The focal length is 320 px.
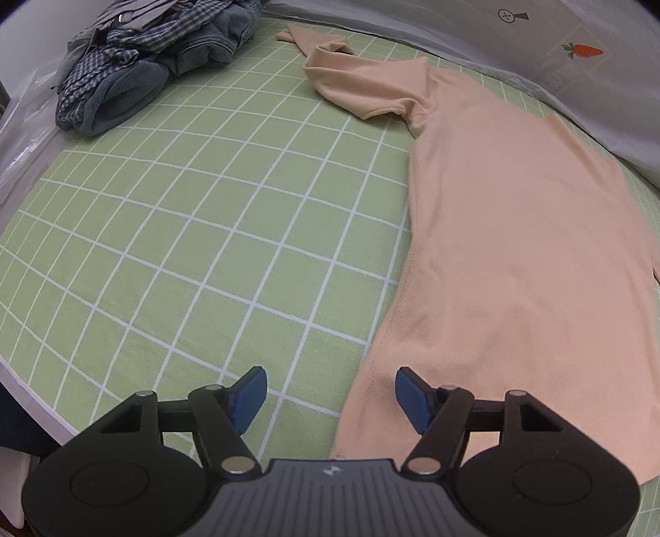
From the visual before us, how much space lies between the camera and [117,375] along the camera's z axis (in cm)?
16.2

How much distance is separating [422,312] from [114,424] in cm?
18.0

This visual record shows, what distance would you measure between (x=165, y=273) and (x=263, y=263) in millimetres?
71

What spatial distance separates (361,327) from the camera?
0.19m

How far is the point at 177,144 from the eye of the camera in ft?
0.86

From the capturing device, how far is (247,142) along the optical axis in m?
0.27

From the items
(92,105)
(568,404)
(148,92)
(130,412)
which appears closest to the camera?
(130,412)

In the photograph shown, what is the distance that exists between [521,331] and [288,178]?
0.21 meters

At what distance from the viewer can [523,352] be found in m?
0.19

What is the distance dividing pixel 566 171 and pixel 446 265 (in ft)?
0.90

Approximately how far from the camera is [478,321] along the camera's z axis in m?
0.20

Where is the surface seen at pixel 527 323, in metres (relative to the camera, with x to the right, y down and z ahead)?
(0.146, 0.037, 0.197)

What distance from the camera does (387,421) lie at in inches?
6.23

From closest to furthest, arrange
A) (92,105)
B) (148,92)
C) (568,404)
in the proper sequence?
1. (568,404)
2. (92,105)
3. (148,92)

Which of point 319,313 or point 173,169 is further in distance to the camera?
point 173,169

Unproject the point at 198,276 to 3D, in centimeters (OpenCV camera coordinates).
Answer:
(-8.8, 0.4, 20.0)

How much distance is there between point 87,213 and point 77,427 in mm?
183

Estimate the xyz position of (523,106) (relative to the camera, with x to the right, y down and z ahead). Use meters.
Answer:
(0.303, -0.267, 0.384)

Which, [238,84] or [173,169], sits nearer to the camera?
[173,169]

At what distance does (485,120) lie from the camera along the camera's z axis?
0.33 m

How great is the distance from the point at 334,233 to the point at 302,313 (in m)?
0.06

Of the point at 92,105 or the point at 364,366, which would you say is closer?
the point at 364,366

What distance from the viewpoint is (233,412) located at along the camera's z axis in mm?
92
